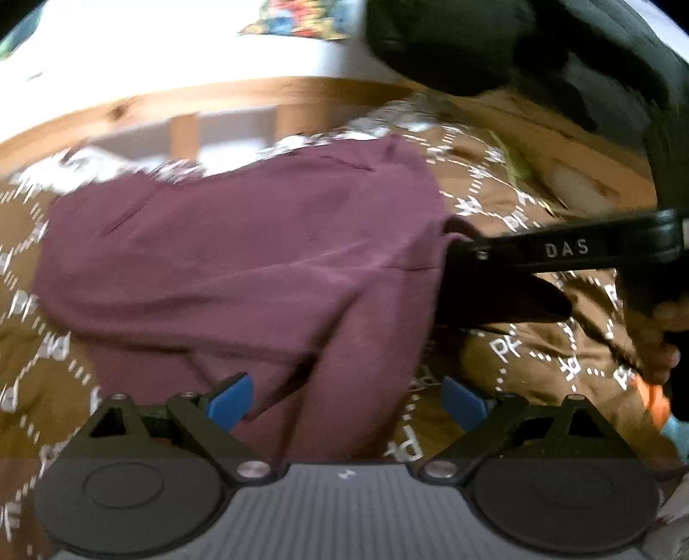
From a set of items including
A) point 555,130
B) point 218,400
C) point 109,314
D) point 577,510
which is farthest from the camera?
point 555,130

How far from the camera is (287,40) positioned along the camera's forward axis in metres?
0.452

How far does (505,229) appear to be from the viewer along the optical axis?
36.6 cm

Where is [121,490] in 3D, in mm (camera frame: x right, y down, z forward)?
(-44, 37, 42)

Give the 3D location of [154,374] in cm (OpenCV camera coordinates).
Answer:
(-13.9, 5.5, 19.5)

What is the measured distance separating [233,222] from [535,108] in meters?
0.576

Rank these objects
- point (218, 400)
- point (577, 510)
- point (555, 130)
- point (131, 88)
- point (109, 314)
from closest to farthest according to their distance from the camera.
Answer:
point (577, 510) < point (218, 400) < point (109, 314) < point (131, 88) < point (555, 130)

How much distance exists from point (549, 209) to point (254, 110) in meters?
0.508

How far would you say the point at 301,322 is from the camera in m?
0.244

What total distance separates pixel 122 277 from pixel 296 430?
0.678 ft

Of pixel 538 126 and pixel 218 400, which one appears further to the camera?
pixel 538 126

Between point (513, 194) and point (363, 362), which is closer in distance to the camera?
point (363, 362)

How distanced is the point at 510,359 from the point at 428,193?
0.212 meters

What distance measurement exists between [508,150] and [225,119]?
0.494m

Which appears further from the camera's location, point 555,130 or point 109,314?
point 555,130

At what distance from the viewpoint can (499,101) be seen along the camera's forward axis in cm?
51.0

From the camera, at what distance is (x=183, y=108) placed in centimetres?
38.1

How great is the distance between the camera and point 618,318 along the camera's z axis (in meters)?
0.256

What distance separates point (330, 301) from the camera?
0.258 meters

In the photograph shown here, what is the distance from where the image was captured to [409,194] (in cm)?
35.9

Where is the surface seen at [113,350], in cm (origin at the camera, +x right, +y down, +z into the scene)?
(-18.3, 4.1, 19.8)

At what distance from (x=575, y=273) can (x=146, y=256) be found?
0.456 m

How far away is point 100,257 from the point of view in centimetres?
23.7
